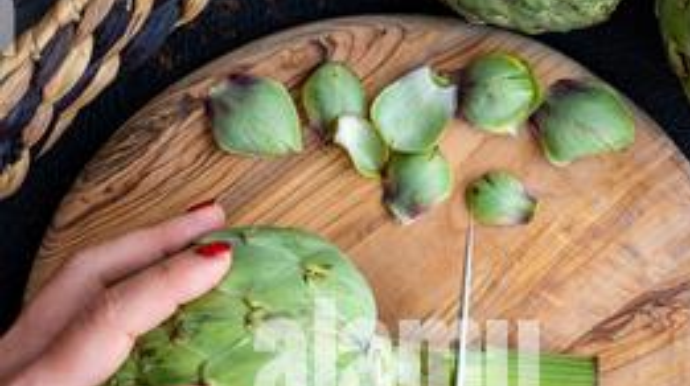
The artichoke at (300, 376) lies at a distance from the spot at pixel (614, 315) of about 15.3 centimeters.
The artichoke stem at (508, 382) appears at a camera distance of 94.2 centimeters.
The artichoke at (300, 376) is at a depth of 86.3 centimeters.
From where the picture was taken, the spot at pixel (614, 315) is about 95.8 centimeters away.
